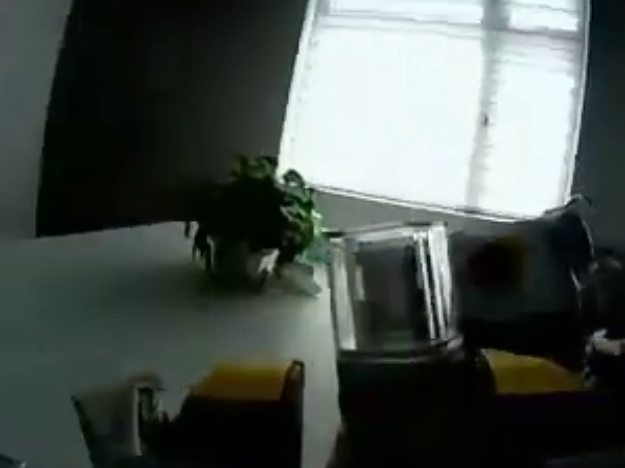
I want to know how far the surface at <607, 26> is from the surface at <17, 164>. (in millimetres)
They're about 3886 mm apart.
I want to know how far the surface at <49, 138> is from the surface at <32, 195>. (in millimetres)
They're about 428 mm apart.
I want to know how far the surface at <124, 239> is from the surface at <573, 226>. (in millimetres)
They're about 1404 mm apart.
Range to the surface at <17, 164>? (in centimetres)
That's 255.0 cm.
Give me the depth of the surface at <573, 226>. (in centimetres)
It's roughly 20.9 cm from the lens.
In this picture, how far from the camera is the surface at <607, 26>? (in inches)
I'd estimate 74.6 in.
